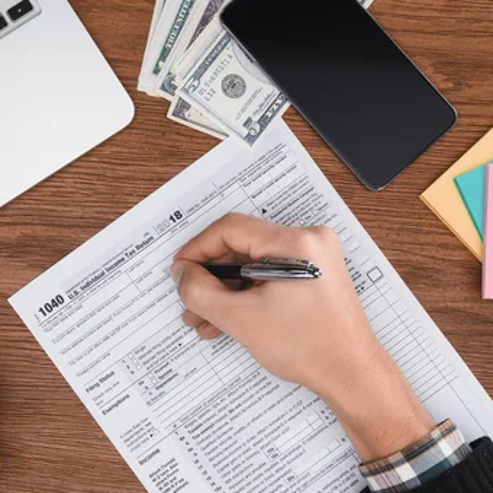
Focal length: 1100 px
Question: How far is the yellow sticky note seen at (471,160) from where the picture was taken?
1. 0.342m
2. 0.711m
Answer: 2. 0.711m

Question: I'd like the distance from the camera to the plaid shirt cuff.
1. 0.684m
2. 0.375m
3. 0.206m
4. 0.113m
Answer: 1. 0.684m

